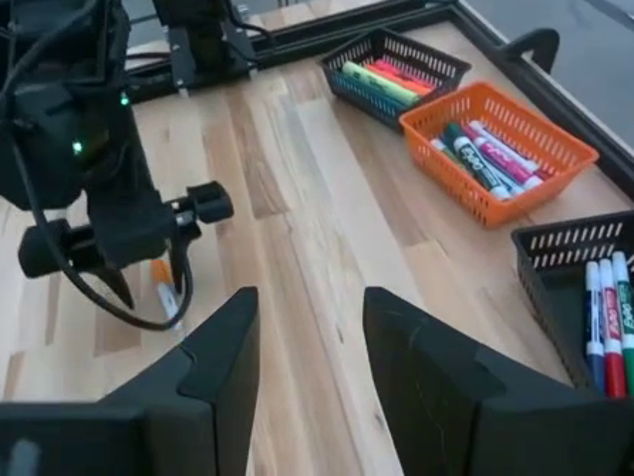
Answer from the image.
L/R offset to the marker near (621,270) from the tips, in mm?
Something like 283 millimetres right.

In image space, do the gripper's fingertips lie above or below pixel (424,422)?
The gripper's fingertips appear above pixel (424,422) in the picture.

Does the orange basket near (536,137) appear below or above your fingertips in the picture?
The orange basket near (536,137) appears above the fingertips in the picture.

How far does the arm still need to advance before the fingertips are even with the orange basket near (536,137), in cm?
36.7 centimetres from the fingertips.

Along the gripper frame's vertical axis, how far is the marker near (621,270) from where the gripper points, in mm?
You'd move 115 millimetres down.

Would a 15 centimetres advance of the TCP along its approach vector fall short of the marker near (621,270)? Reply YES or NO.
YES

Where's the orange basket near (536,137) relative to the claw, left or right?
Right, that's it.

